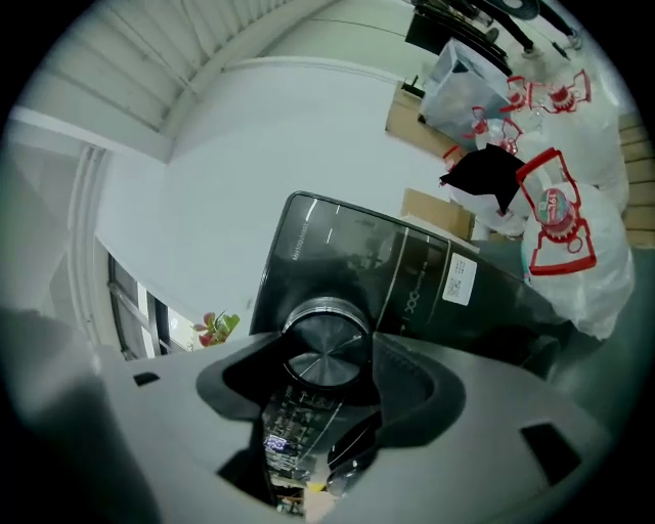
[request] Which object lies further away from the lens, the dial @ (324, 343) or the spot at (301, 180)? Tell me briefly.
[reply] Looks like the spot at (301, 180).
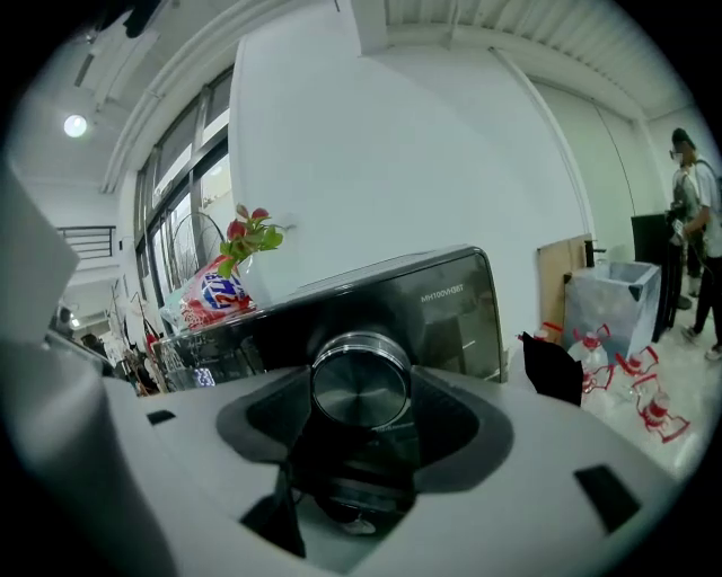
[request] Which object lies further away from the lens, the dial @ (361, 384) or the spot at (353, 152)? Tell me briefly.
[reply] Looks like the spot at (353, 152).
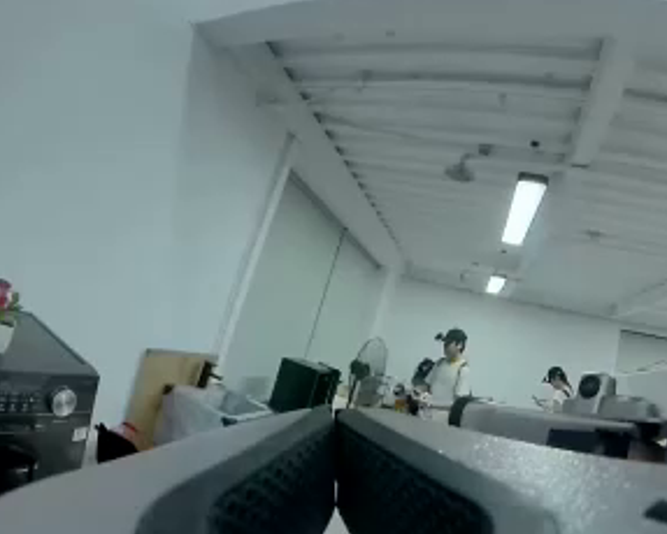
[request] Which object lies further away from the lens, the spot at (612, 40) or the spot at (368, 367)? Tell me briefly.
[reply] Looks like the spot at (368, 367).
